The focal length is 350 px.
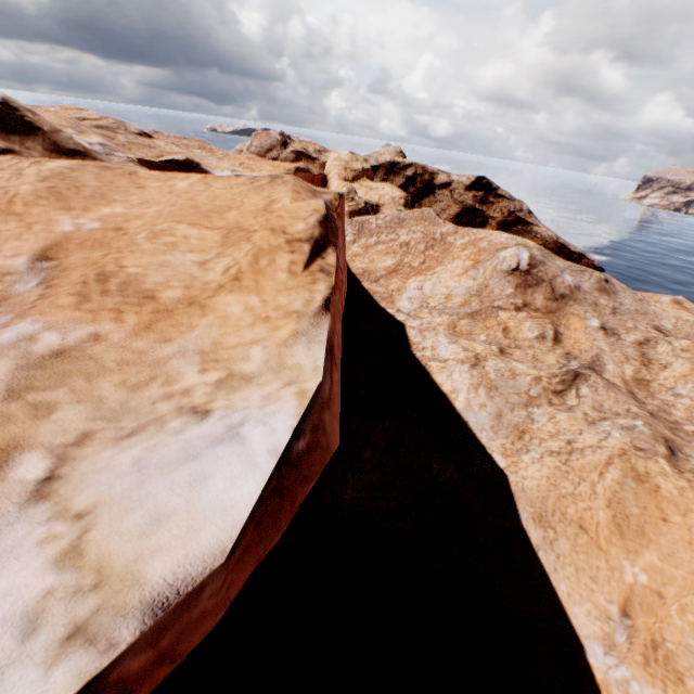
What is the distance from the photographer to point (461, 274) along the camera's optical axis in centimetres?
2158

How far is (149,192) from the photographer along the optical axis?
24.0 feet

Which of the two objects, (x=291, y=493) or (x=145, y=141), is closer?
(x=291, y=493)

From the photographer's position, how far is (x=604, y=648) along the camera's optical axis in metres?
8.77

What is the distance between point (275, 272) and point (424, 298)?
16.8 m

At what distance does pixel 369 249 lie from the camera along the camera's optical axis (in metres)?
24.8

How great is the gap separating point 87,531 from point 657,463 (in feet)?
48.6

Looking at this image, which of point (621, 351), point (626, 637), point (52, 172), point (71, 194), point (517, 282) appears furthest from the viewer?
point (517, 282)

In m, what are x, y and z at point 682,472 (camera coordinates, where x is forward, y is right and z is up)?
(10.97, 10.61, -3.96)

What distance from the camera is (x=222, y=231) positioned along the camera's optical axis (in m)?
6.34

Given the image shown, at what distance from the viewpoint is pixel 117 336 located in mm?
4160

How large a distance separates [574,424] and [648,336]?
28.8ft

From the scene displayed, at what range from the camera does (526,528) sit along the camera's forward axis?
10883mm

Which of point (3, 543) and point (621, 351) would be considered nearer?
point (3, 543)

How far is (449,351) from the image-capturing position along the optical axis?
1708 centimetres

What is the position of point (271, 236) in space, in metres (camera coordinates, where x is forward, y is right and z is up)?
(6.08, -1.32, 1.93)

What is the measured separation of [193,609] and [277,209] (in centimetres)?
636

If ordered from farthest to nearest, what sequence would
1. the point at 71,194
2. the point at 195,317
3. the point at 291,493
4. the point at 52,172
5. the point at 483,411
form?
the point at 483,411, the point at 52,172, the point at 71,194, the point at 195,317, the point at 291,493

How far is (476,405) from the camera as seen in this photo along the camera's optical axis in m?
14.3

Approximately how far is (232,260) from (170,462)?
358cm

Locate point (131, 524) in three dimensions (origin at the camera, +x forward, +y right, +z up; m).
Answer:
(2.41, -1.50, -1.23)

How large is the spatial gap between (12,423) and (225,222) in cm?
465

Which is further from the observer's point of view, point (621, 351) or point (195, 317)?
point (621, 351)
